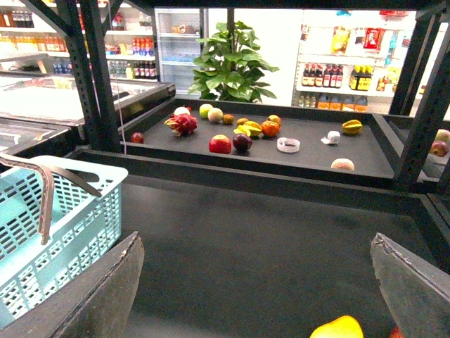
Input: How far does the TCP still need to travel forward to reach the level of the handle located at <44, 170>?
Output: approximately 0.290 meters
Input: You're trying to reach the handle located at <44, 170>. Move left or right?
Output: left
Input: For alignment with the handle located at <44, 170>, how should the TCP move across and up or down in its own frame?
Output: 0.284 meters left, then 0.139 meters down
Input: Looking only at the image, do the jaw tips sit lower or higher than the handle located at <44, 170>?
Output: lower
